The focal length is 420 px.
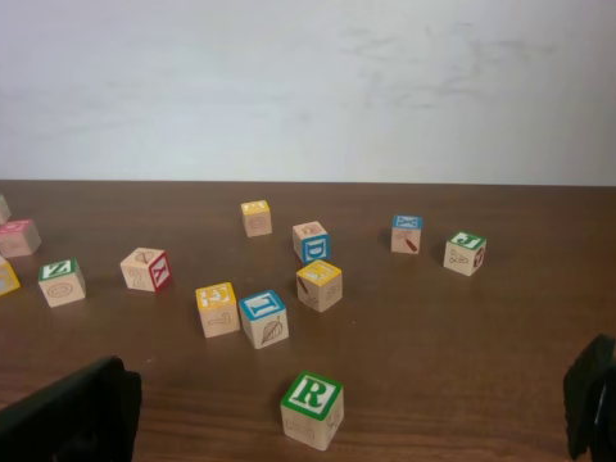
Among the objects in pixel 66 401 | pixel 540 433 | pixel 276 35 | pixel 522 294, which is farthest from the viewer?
pixel 276 35

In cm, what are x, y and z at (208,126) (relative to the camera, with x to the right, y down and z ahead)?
(-14.4, -15.3, 61.6)

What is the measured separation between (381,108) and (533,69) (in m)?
0.202

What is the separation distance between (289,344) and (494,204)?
0.356m

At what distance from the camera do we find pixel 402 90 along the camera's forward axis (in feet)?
1.826

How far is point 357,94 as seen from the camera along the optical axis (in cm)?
56.7

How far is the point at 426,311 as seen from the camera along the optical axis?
1.201 ft

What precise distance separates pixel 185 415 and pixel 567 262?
0.389 m

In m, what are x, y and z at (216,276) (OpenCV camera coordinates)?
(-0.093, 0.046, 0.432)

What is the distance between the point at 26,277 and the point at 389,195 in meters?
0.440

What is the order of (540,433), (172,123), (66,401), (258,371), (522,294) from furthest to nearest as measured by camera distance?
(172,123), (522,294), (258,371), (540,433), (66,401)

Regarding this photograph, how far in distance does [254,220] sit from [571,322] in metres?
0.336

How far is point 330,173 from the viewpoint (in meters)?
0.629

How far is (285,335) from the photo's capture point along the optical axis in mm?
346

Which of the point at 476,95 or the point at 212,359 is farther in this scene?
the point at 476,95

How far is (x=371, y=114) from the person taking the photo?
57.8cm

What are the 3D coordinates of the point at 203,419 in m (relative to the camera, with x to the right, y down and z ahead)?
(-0.070, 0.127, 0.286)

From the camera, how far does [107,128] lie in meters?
0.638

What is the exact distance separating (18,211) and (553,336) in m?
0.668

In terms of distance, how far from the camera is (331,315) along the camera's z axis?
36.9 cm

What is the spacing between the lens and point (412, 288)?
39.5cm

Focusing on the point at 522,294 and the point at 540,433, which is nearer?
the point at 540,433

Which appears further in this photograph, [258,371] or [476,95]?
[476,95]
